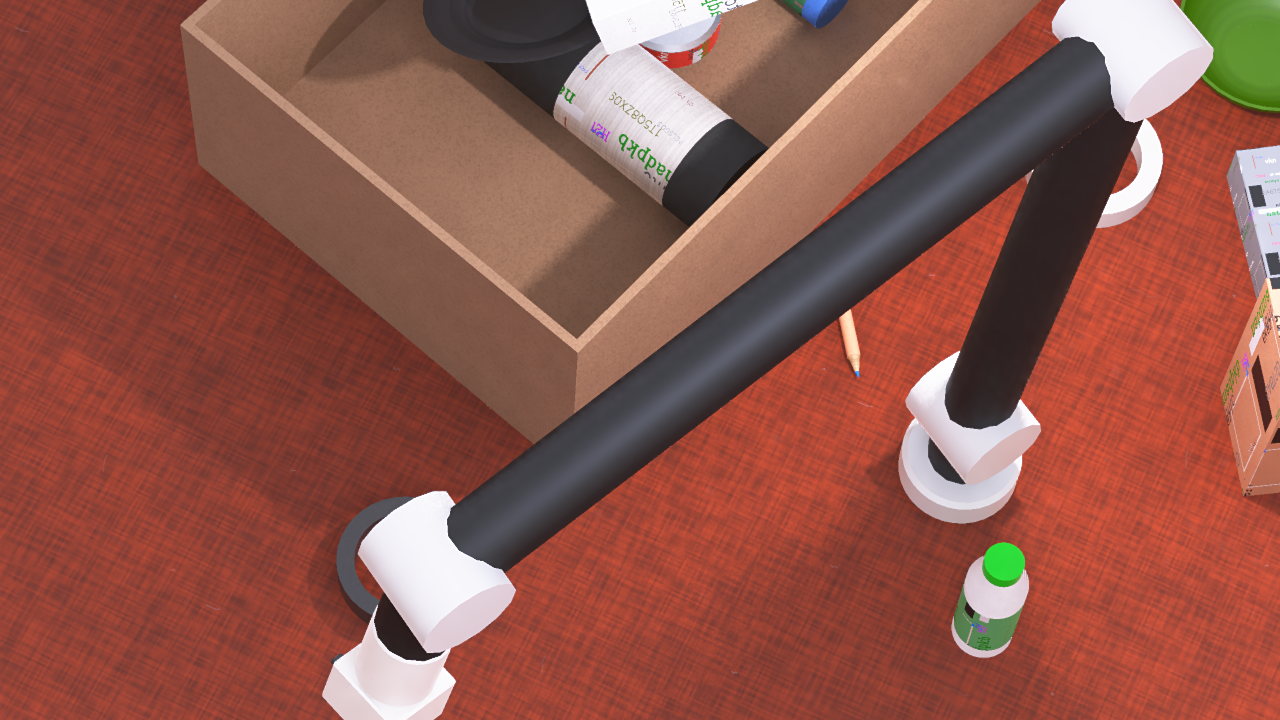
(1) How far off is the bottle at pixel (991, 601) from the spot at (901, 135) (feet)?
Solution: ~1.5 ft
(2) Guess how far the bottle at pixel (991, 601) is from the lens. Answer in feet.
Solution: ~9.3 ft
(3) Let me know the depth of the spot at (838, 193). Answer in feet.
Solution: ~10.1 ft
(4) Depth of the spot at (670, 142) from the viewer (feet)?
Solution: ~9.9 ft
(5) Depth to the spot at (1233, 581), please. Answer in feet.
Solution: ~9.7 ft
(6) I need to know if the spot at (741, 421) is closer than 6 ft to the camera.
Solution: No
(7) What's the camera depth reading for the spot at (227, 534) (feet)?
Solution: ~9.7 ft
